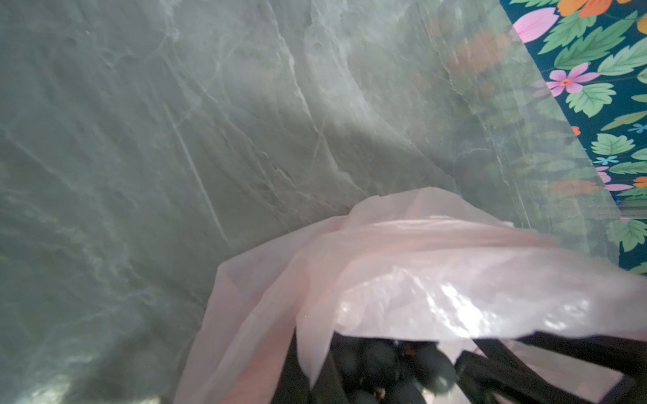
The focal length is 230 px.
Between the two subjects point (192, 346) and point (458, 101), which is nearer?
point (192, 346)

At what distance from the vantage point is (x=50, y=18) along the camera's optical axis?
8.4 centimetres

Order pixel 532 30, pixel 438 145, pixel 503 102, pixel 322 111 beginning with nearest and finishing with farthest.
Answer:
pixel 322 111
pixel 438 145
pixel 503 102
pixel 532 30

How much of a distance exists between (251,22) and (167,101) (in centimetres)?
6.1

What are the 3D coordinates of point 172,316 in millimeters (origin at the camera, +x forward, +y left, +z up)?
(100, 61, -46)

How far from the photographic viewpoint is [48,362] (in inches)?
3.20

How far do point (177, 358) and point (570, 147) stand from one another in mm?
577

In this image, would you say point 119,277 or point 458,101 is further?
point 458,101

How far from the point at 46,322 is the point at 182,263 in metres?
0.05

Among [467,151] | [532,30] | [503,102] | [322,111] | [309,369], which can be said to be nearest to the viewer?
[309,369]

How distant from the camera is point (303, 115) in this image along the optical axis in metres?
0.13

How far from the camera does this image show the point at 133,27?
0.10 m

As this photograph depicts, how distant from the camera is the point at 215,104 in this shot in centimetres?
11.0

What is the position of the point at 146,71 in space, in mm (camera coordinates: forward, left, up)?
(98, 71, 54)

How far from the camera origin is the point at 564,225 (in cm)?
34.8

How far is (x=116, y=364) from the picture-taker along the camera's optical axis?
90mm

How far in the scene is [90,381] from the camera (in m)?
0.09

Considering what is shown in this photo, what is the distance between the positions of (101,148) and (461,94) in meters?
0.27

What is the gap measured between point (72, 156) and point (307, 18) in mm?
135

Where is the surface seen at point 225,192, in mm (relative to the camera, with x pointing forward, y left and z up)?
(112, 43, 5)

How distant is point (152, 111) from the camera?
98mm

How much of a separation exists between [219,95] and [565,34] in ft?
1.52

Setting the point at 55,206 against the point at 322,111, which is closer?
the point at 55,206
